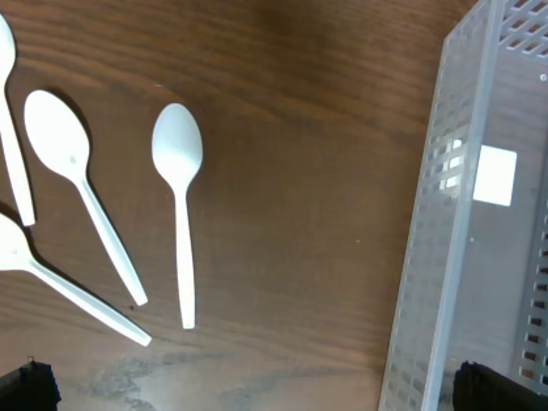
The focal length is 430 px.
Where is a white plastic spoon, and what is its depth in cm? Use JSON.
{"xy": [56, 132], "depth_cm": 30.7}
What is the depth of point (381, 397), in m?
0.33
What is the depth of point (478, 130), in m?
0.25
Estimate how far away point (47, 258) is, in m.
0.31
